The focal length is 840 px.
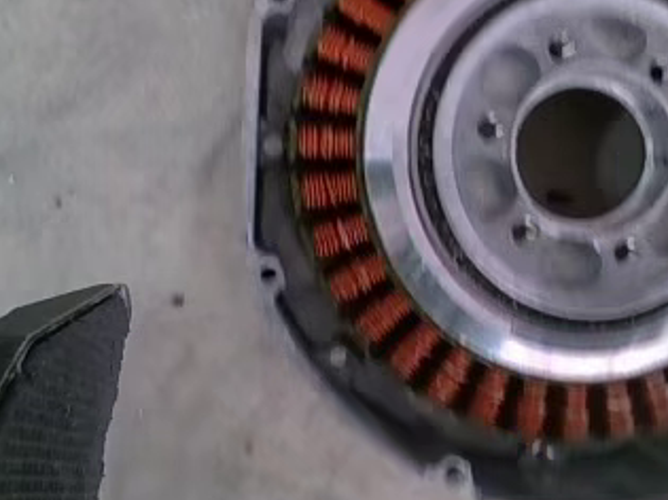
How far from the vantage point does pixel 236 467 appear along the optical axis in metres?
0.14

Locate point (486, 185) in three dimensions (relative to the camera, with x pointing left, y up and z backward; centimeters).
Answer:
(-2.3, 1.0, -12.5)

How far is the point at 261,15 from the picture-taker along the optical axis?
0.434 feet

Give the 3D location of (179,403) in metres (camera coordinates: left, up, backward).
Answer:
(0.026, -0.026, -0.142)

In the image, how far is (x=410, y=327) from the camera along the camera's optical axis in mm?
124

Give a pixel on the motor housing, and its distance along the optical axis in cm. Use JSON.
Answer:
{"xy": [586, 149], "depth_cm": 13.2}

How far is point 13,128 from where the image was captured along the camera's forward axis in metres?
0.14

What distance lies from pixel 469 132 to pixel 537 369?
0.04m

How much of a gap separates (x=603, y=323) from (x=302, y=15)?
67 mm

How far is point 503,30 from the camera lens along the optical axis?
0.12m

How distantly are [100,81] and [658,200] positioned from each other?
0.300 ft

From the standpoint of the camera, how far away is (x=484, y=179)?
4.92 inches

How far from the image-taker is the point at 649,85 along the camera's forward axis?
124mm

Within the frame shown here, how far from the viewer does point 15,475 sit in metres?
0.07

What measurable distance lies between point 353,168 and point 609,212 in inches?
1.57
